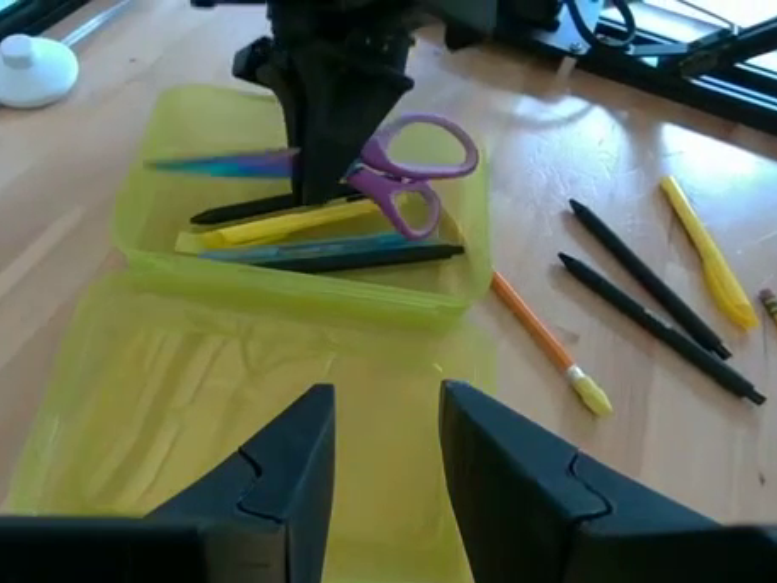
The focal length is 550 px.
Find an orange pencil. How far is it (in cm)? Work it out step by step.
Position in the image: (594, 398)
Edges: (492, 281), (608, 414)
Size in pixels = sqrt((608 - 492)^2 + (414 - 281)^2) = 176 px
Actual size ≈ 10.5 cm
Distance = focal length * actual size / size in pixels = 550 * 10.5 / 176 = 32.8 cm
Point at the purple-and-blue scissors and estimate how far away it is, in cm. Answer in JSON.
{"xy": [381, 177], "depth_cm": 32.8}
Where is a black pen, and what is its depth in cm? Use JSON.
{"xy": [725, 376], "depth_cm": 33.3}
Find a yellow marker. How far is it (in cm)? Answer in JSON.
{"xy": [725, 289], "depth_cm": 37.0}
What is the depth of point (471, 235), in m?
0.38
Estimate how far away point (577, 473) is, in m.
0.07
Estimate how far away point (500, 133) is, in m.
0.46
